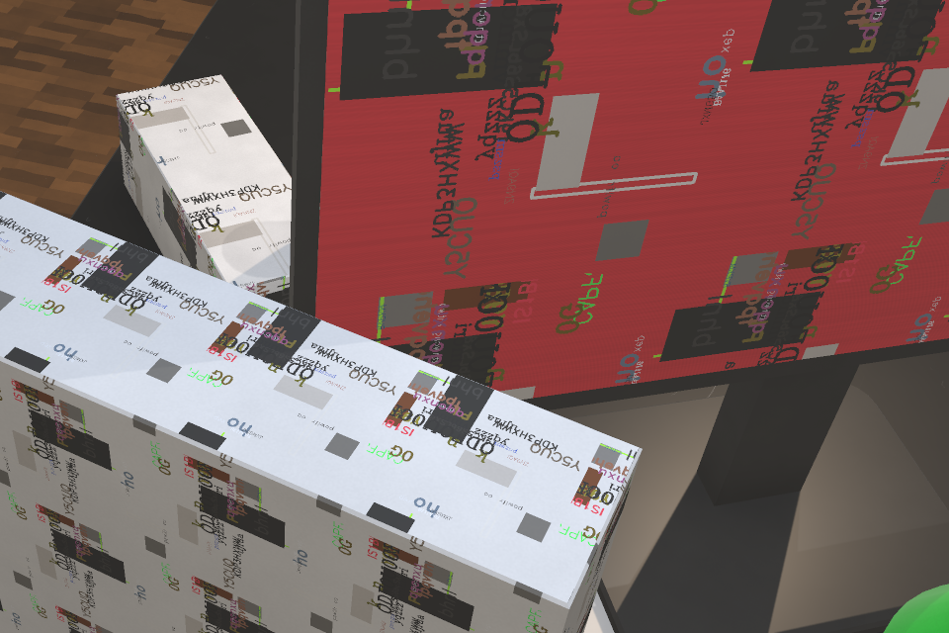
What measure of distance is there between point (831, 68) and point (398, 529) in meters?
0.291

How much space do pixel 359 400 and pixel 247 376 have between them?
0.029m

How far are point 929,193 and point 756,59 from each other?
0.133 m

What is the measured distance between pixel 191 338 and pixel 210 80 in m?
0.548

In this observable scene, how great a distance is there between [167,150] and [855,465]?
1.497ft

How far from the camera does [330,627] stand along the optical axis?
13.02 inches

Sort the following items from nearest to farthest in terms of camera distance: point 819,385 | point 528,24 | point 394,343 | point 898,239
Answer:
point 528,24
point 394,343
point 898,239
point 819,385

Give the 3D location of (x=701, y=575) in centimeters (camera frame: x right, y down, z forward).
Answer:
(12.1, 13.8, 67.6)

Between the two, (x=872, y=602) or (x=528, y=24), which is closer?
(x=528, y=24)

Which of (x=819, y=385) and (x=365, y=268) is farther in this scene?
(x=819, y=385)

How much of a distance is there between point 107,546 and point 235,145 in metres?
0.475

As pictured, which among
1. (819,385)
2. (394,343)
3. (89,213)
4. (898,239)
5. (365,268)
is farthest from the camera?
(89,213)

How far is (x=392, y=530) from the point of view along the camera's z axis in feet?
0.962

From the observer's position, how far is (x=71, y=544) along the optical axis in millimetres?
361

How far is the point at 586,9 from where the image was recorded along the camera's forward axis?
1.439 ft

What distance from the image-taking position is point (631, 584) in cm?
66.7

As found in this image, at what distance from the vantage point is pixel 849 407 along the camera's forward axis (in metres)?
0.780

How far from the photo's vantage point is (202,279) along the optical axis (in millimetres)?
345

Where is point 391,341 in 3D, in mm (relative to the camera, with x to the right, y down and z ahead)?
(-34, 10, 527)

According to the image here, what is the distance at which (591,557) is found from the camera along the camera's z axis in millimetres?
294

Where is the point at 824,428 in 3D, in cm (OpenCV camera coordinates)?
(19.0, 6.1, 68.8)

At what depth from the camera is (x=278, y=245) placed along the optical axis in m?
0.731
